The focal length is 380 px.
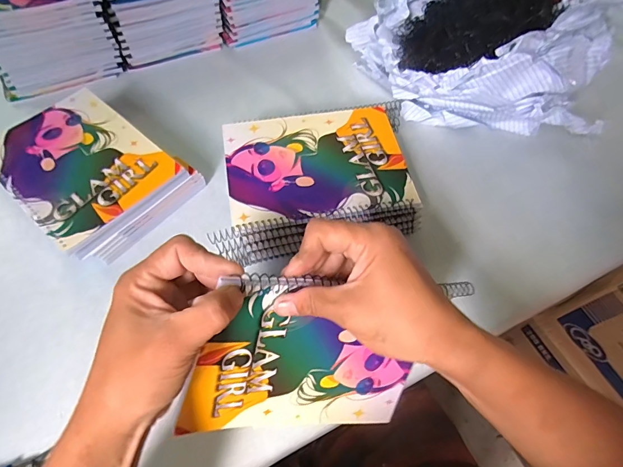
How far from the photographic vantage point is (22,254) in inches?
16.88

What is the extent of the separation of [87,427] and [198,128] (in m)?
0.414

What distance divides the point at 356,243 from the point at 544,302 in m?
0.295

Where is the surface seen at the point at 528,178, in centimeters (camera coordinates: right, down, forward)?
(28.0, -7.1, 49.6)

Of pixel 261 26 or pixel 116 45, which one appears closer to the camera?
pixel 116 45

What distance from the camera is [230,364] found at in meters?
0.267

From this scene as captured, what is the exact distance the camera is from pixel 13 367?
361 millimetres

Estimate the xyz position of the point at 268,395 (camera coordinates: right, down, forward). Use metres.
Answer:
(-0.034, 0.128, 0.303)

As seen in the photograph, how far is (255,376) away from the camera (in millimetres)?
286

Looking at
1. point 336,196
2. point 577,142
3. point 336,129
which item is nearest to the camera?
point 336,196

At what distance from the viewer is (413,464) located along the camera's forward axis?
43.7 cm

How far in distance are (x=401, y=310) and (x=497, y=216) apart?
313mm

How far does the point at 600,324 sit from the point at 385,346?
0.604 metres

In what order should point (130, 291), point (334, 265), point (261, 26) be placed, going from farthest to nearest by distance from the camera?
1. point (261, 26)
2. point (334, 265)
3. point (130, 291)

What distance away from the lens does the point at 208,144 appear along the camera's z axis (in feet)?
1.690

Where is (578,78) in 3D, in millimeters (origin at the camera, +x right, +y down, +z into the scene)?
(318, -184, 457)

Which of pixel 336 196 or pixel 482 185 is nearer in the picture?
pixel 336 196

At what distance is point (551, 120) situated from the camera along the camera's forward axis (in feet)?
1.510

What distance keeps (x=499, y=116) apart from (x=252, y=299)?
16.85 inches

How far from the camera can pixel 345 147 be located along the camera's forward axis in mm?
441

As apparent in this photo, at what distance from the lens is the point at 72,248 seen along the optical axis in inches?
14.87

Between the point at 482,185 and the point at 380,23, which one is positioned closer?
the point at 482,185

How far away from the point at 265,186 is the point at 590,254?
0.382m
